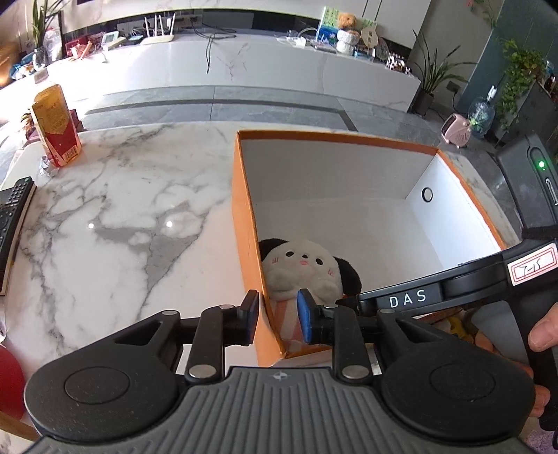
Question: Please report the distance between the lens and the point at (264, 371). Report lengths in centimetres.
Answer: 6.1 centimetres

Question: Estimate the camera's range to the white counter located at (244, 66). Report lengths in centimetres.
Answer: 131.0 centimetres

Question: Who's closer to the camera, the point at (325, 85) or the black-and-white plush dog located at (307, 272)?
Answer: the black-and-white plush dog located at (307, 272)

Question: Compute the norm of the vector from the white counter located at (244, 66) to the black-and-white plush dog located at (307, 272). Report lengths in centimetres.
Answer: 151.0 centimetres

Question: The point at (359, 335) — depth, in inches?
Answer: 3.1 inches

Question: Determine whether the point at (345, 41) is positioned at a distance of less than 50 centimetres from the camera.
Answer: no

